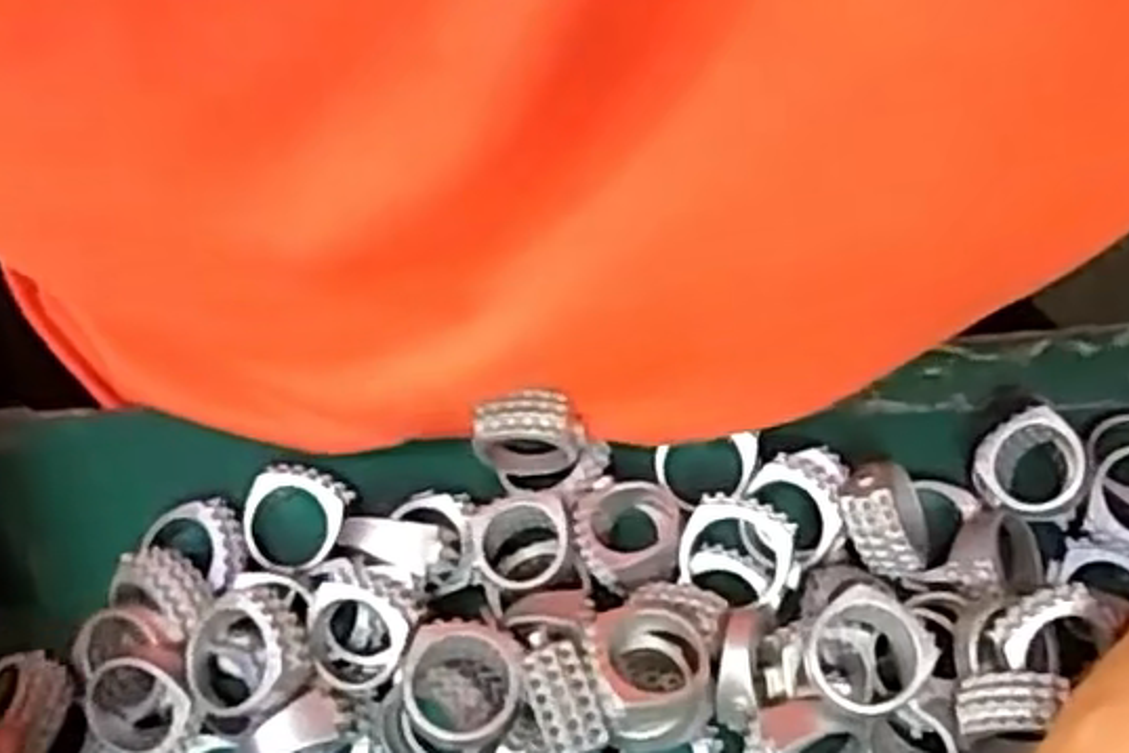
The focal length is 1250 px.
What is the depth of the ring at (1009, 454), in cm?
27.4
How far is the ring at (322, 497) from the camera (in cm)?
28.0
